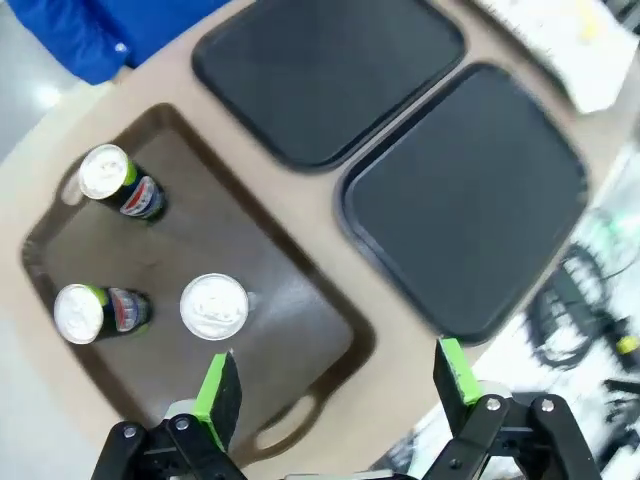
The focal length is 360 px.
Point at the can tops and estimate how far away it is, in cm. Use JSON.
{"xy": [214, 305], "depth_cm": 26.7}
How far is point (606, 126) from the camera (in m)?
0.46
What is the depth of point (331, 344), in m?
0.39
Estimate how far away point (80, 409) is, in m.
0.35
